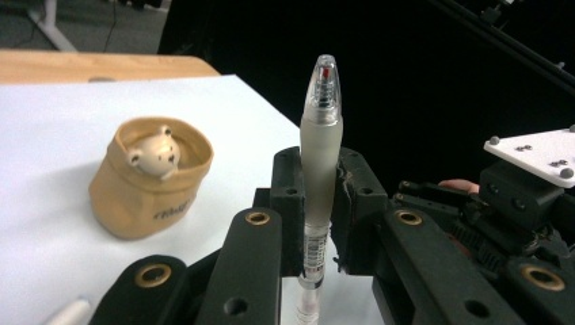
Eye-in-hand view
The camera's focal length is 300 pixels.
Input: After exchanging the two side halves of this picture, would the right half contain the tan holder at (140, 203)? Format: JSON
Output: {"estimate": "yes"}
Input: If a crop mistakenly cut the tan holder at (140, 203) out of the photo, which half was removed, left or right? Format: JSON
Output: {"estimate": "left"}
